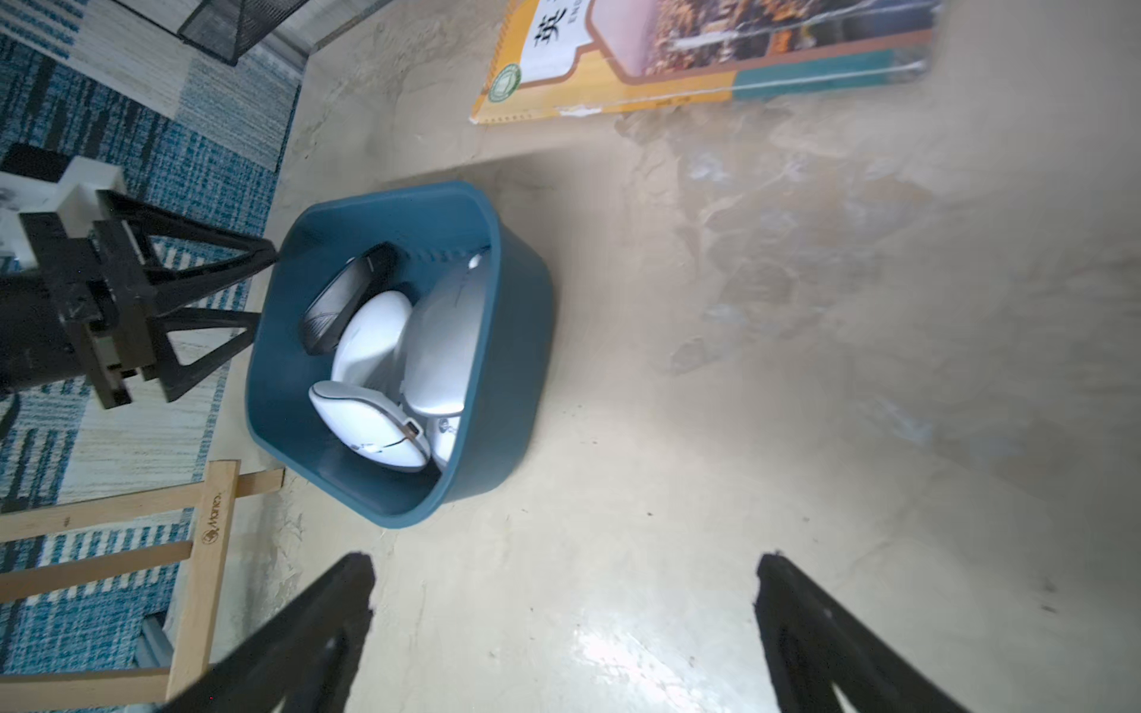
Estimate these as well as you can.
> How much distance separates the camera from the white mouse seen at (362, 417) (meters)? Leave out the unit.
0.22
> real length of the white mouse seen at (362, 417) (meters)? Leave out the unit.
0.08
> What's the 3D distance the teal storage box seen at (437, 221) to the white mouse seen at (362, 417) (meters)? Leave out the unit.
0.12
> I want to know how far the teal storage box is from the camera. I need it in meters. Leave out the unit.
0.26
